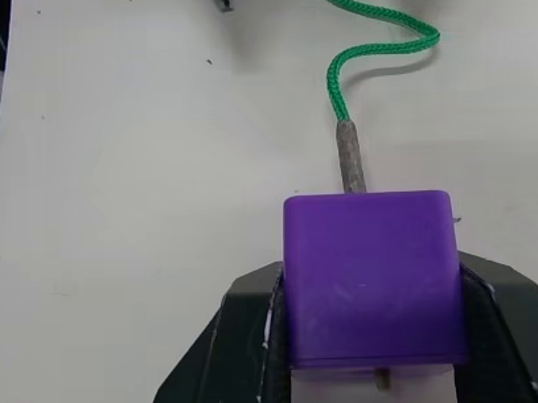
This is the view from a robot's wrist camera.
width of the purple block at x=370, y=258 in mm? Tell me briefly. Approximately 28 mm.
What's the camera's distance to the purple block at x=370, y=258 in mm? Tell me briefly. Roughly 84 mm.
